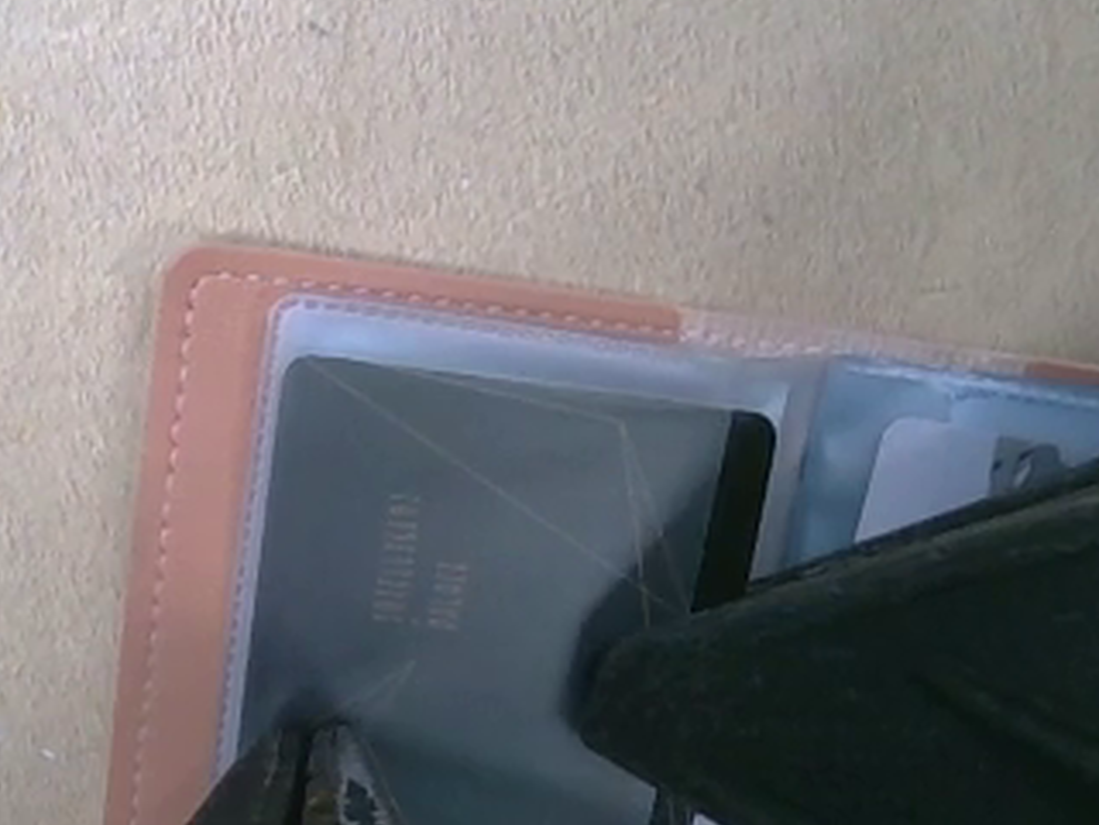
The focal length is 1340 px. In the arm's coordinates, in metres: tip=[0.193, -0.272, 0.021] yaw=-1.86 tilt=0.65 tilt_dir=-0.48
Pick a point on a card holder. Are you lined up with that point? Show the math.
Card holder: at (163, 592)
Spot straight below the gripper: (296, 730)
Offset right in the image ≈ -0.015 m
Offset up in the image ≈ 0.018 m
Image right, in the arm's axes = (cos(yaw), sin(yaw)) = (cos(-1.86), sin(-1.86)) = (-0.285, -0.958)
Image up, in the arm's axes = (-sin(yaw), cos(yaw)) = (0.958, -0.285)
Move = offset right × image right + offset up × image up = -0.015 × (-0.285, -0.958) + 0.018 × (0.958, -0.285) = (0.022, 0.009) m
New position = tip + move = (0.193, -0.272) + (0.022, 0.009) = (0.215, -0.263) m
Distance to move = √(0.022² + 0.009²) = 0.024 m
Lined up (within 0.02 m)? 0.024 ≥ 0.02, so no
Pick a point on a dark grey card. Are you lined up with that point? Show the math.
Dark grey card: at (465, 592)
Spot straight below the gripper: (296, 730)
Offset right in the image ≈ 0.019 m
Offset up in the image ≈ 0.017 m
Image right, in the arm's axes = (cos(yaw), sin(yaw)) = (cos(-1.86), sin(-1.86)) = (-0.285, -0.958)
Image up, in the arm's axes = (-sin(yaw), cos(yaw)) = (0.958, -0.285)
Move = offset right × image right + offset up × image up = 0.019 × (-0.285, -0.958) + 0.017 × (0.958, -0.285) = (0.011, -0.023) m
New position = tip + move = (0.193, -0.272) + (0.011, -0.023) = (0.204, -0.295) m
Distance to move = √(0.011² + (-0.023)²) = 0.025 m
Lined up (within 0.02 m)? 0.025 ≥ 0.02, so no
